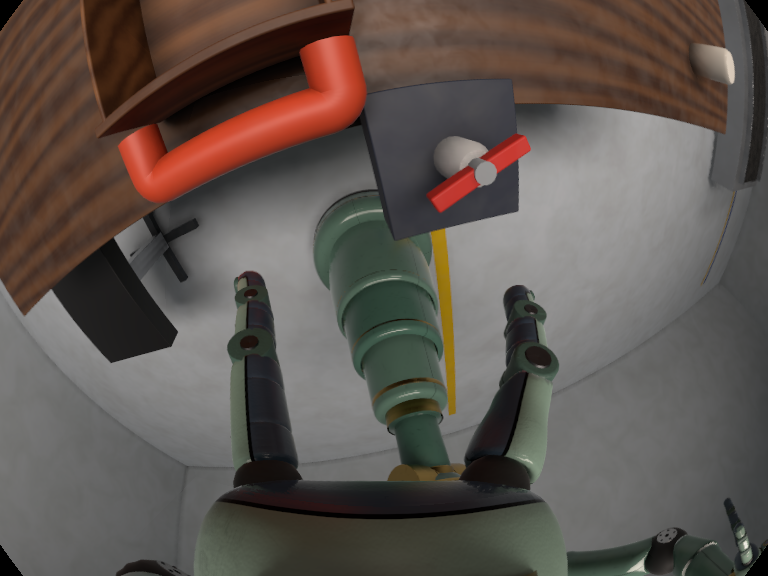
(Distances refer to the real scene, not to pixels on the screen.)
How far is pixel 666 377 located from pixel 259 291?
439.5 cm

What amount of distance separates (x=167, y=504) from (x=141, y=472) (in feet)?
1.869

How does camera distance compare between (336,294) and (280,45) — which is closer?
(280,45)

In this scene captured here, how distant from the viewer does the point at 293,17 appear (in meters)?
0.106

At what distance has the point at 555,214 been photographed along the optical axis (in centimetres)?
124.5

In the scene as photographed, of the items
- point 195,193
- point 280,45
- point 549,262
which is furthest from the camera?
point 549,262

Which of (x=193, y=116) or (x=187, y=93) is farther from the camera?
(x=193, y=116)

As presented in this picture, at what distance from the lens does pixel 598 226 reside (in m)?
1.335

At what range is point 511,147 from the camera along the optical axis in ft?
0.553

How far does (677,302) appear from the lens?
2.324 metres

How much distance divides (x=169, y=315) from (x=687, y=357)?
5.631 metres

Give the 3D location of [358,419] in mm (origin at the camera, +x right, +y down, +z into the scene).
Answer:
(-211, 1086, 2118)

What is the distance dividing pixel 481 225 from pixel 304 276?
0.855 metres

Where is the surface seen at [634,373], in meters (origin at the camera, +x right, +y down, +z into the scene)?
(3.181, 1.086, 2.398)

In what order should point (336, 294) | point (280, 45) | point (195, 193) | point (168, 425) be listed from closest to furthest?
point (280, 45)
point (336, 294)
point (195, 193)
point (168, 425)

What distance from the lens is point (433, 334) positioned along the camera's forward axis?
25.10 inches

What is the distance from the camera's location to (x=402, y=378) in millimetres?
537

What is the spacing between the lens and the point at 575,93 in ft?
0.789

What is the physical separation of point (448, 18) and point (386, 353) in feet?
1.930

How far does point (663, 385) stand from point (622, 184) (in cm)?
294.5

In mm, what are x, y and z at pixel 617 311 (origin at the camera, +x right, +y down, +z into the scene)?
(2181, 219, 1952)

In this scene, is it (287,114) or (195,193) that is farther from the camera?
(195,193)

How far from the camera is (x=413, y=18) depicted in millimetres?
185
